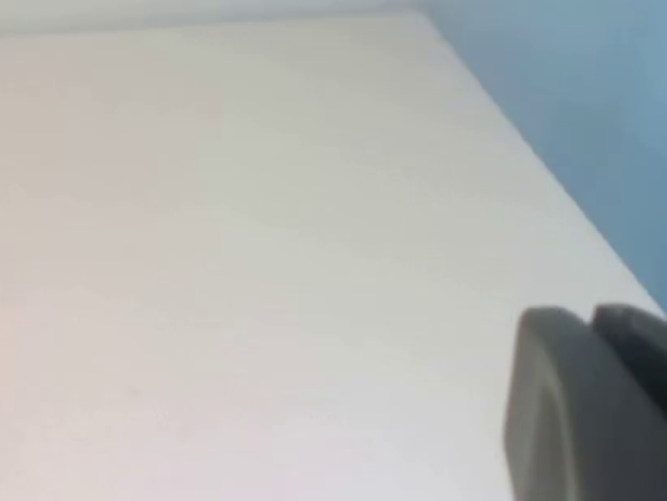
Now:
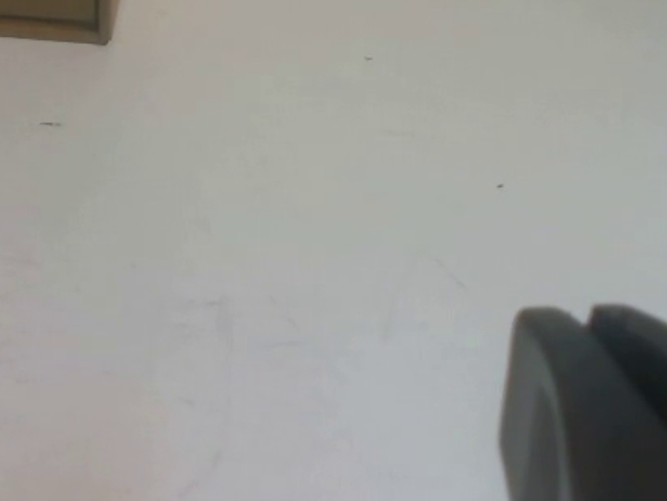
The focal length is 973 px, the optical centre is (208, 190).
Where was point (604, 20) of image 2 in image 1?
[367, 308]
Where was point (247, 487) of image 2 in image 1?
out of view
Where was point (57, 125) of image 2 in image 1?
out of view
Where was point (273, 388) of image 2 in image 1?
out of view
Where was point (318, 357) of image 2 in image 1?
out of view
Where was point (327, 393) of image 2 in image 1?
out of view
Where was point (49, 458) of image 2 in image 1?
out of view
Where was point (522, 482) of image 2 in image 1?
on the gripper
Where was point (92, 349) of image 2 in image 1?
out of view
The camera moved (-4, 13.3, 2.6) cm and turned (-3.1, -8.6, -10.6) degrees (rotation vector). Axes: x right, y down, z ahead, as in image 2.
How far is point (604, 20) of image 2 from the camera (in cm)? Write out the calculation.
Match in image 1: (367, 308)
Lens distortion: small
With the camera's turn undone = (367, 308) rotated by (3.1, 8.6, 10.6) degrees = (499, 300)
Shift in y = 300 − 20 = 280 px
Pixels from centre = 300 − 190 = 110 px
Depth = (focal length × move down − pixels from centre × move ahead) / shift = (973 × 13.3 − 110 × 2.6) / 280 = (12940.9 − 286) / 280 = 12654.9 / 280 = 45.2 cm
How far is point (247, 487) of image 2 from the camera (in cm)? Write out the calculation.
Match in image 1: out of view, so can't triangulate
Estimated depth ≈ 25.6 cm
